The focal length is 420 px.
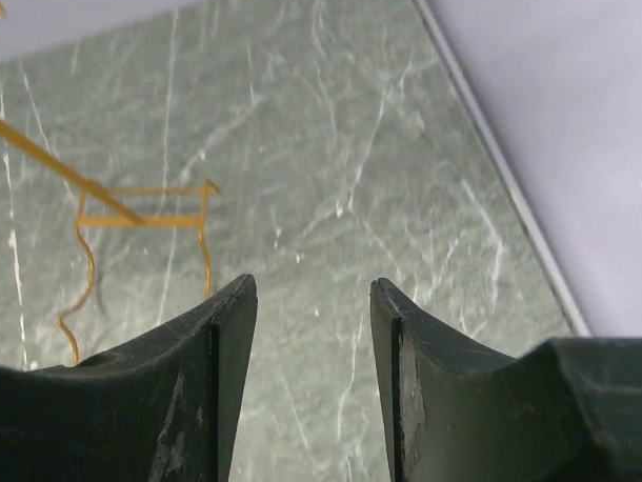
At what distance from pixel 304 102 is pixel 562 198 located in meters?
0.337

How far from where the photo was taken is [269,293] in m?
0.484

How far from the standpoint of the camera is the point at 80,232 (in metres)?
0.525

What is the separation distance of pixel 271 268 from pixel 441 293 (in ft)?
0.654

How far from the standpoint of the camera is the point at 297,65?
22.41 inches

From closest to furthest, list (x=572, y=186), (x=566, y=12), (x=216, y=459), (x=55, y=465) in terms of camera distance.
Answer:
(x=55, y=465), (x=216, y=459), (x=566, y=12), (x=572, y=186)

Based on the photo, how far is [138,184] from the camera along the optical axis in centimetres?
53.6

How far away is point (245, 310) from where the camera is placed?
0.136 m

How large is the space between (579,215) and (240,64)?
1.540ft

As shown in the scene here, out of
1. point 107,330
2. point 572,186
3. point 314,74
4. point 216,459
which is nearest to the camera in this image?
point 216,459

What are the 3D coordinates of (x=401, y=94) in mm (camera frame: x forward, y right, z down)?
(545, 107, -195)

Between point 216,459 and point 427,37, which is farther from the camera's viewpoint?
point 427,37

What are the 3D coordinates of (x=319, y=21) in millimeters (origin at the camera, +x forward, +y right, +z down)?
(587, -2, -316)

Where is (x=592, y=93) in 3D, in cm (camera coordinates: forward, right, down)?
(36.3, 24.5, -13.4)

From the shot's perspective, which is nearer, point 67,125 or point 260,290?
point 260,290

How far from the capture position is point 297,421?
0.444 metres

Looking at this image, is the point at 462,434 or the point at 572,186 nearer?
the point at 462,434

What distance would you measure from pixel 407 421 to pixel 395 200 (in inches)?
17.07

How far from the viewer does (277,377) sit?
1.502 ft

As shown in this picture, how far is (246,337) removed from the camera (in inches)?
5.40

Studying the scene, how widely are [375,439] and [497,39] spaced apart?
0.476m

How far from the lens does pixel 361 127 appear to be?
1.755 ft

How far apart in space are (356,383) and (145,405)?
41.3 cm
